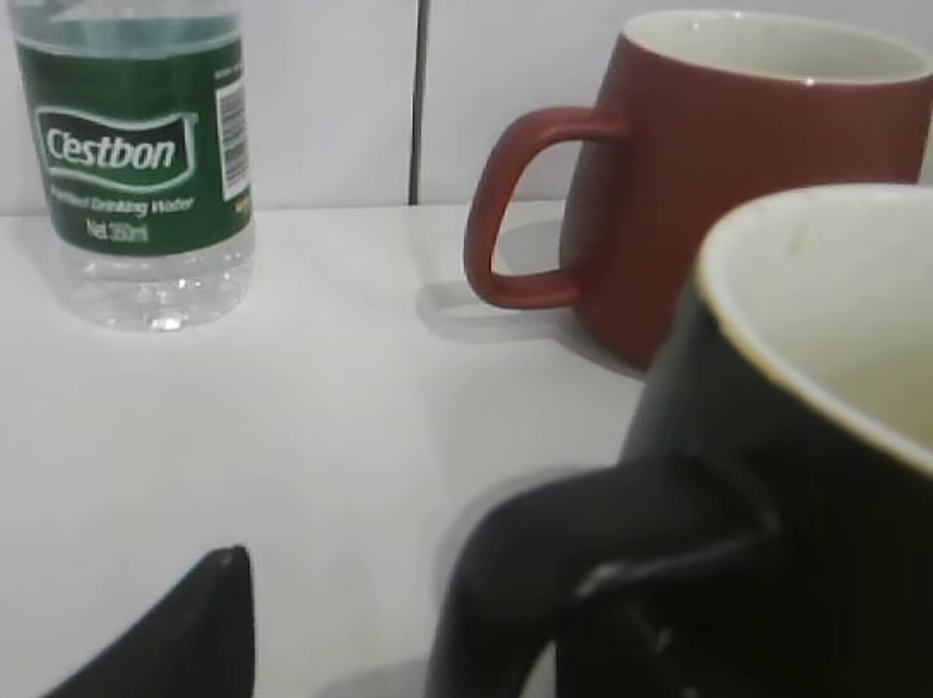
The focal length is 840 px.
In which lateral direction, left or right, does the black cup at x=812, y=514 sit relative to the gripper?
right
